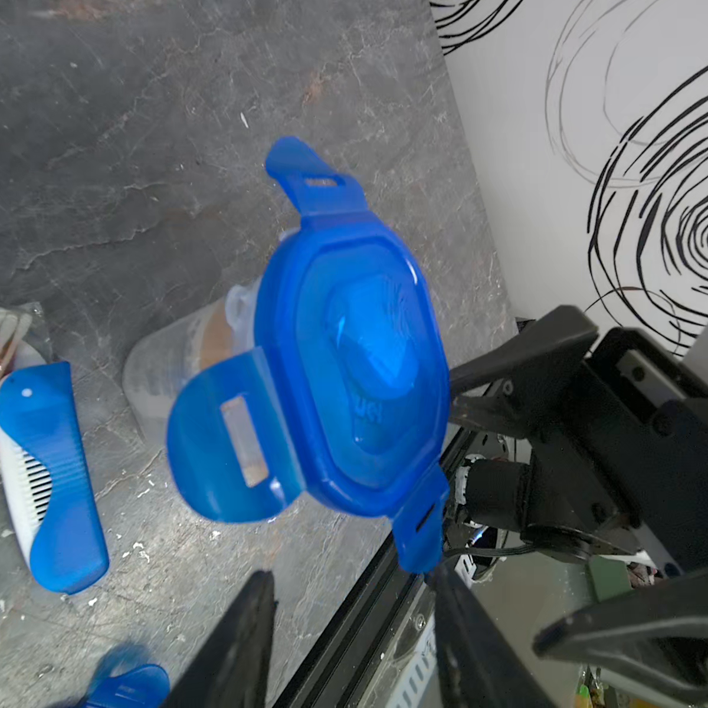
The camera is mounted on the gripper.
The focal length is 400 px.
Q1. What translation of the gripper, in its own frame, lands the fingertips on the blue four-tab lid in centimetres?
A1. Left: 0.2 cm; up: 5.0 cm; forward: 4.5 cm.

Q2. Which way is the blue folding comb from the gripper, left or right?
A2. Left.

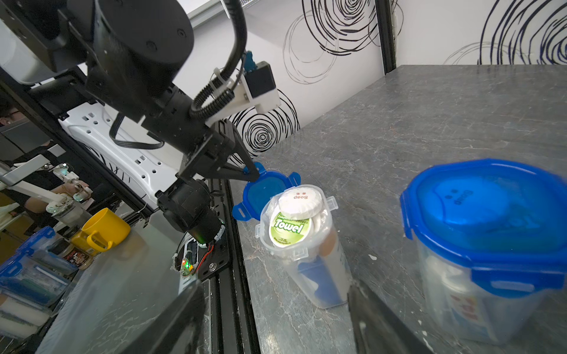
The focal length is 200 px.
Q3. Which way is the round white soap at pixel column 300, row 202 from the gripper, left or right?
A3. Right.

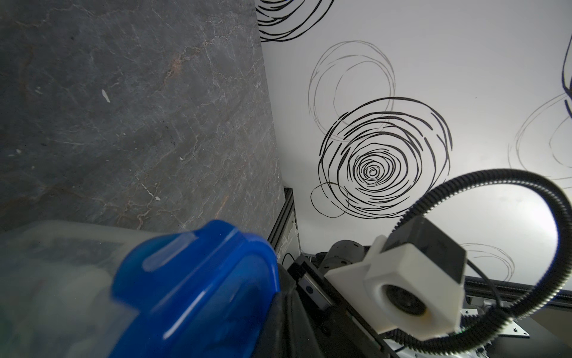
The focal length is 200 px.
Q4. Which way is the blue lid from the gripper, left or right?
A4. Left.

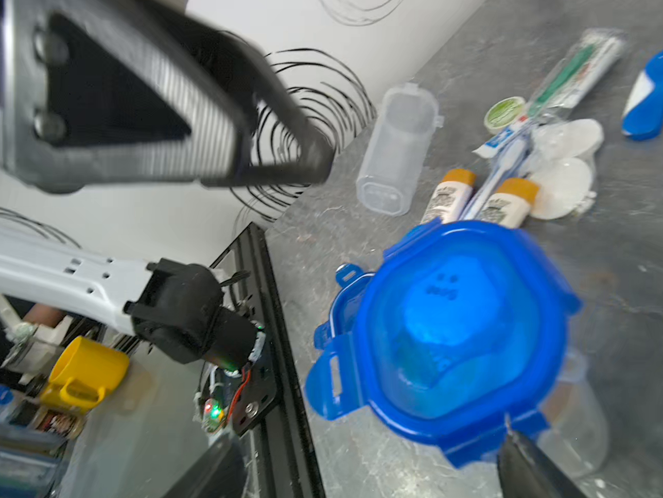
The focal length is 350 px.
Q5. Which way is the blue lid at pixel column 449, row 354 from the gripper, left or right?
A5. Right.

